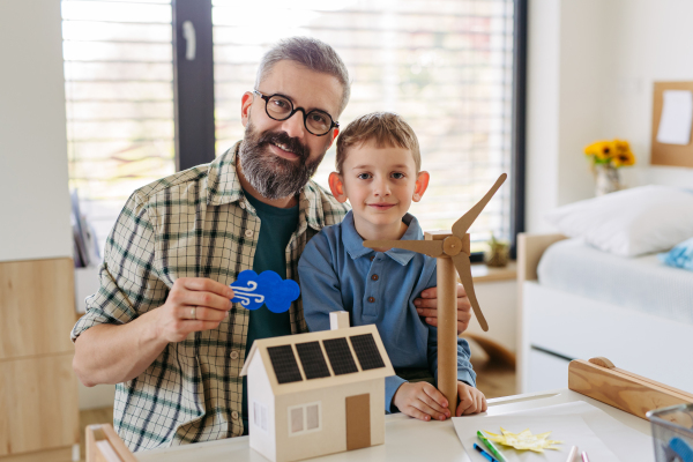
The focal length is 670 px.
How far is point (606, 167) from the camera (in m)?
3.08
